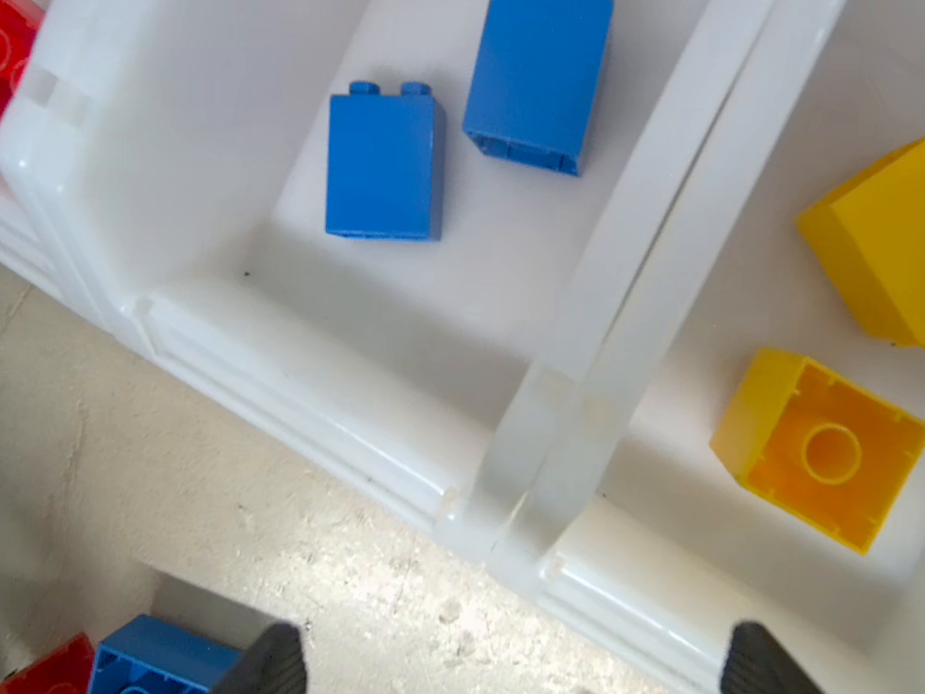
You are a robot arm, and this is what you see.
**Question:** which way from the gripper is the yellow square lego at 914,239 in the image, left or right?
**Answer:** right

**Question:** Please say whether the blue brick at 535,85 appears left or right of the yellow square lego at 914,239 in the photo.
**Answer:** left

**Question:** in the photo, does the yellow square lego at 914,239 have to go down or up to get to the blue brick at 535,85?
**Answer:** up

